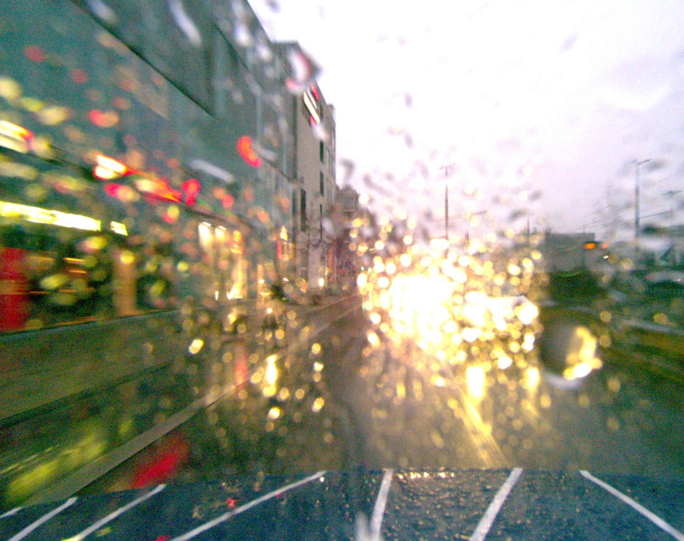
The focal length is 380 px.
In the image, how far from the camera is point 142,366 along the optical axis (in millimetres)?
7899

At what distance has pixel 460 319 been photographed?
366 inches

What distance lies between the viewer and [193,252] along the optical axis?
56.5ft

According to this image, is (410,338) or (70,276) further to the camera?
(70,276)

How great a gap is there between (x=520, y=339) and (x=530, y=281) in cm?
474

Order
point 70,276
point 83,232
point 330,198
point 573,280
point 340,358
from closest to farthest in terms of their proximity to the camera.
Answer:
point 340,358 < point 573,280 < point 70,276 < point 83,232 < point 330,198

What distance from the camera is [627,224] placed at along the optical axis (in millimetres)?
18712

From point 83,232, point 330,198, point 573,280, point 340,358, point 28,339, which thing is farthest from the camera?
point 330,198

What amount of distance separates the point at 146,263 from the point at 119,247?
1.45 m

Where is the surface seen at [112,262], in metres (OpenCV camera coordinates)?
(-6.97, -0.23, 12.83)

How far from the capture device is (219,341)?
447 inches

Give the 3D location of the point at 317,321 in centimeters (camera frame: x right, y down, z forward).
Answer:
(-80, 193, 1450)

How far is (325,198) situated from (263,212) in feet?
58.7

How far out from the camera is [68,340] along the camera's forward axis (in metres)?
10.8

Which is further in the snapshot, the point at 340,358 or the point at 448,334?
the point at 448,334

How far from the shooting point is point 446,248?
45454mm

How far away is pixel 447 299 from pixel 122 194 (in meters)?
11.1

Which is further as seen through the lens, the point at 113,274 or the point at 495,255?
the point at 113,274

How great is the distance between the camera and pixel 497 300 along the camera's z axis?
933 cm

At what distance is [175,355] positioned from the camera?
8.88 metres

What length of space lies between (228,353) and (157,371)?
178cm

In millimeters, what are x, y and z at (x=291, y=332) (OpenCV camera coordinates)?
(-1299, 1696, 10611)

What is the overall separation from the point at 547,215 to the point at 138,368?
2955 centimetres
